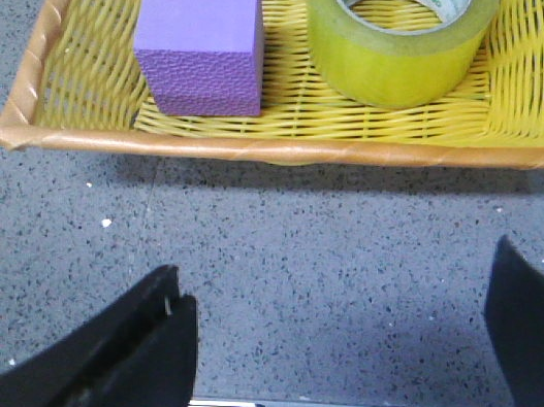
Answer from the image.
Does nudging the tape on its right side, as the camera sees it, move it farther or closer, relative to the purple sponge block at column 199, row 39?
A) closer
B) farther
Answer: A
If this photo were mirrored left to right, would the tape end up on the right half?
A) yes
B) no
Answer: B
